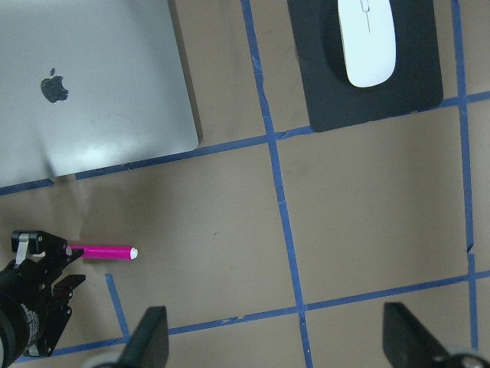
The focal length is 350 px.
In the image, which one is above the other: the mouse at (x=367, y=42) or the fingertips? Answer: The mouse at (x=367, y=42) appears above the fingertips in the image.
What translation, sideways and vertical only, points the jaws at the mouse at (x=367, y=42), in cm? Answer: 12.4 centimetres right and 19.5 centimetres up to line up with the mouse at (x=367, y=42).
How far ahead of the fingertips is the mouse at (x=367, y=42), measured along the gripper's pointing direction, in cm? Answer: Roughly 25.6 centimetres.
